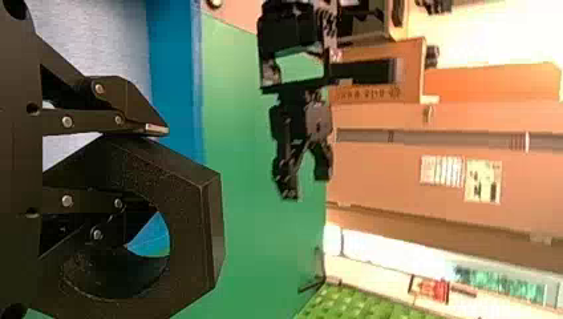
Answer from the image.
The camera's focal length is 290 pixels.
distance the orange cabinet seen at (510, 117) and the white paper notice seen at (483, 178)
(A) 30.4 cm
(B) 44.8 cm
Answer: B
